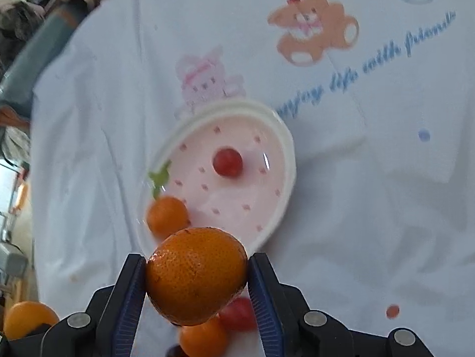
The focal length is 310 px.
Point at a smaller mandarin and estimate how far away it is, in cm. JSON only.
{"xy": [196, 282], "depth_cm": 10.3}
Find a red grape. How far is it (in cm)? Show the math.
Pixel: (227, 162)
Opposite edges: (212, 163), (243, 163)
Apparent span = 243 - 212 = 31 px
Physical span ~ 3.3 cm
Distance from the camera = focal length * physical span / apparent span = 310 * 3.3 / 31 = 33.0 cm
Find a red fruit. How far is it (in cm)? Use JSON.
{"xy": [238, 314], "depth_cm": 22.9}
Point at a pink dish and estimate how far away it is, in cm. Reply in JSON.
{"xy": [235, 196], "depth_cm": 31.1}
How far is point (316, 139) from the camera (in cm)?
26.5
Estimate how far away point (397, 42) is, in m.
0.233
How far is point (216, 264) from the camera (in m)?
0.107
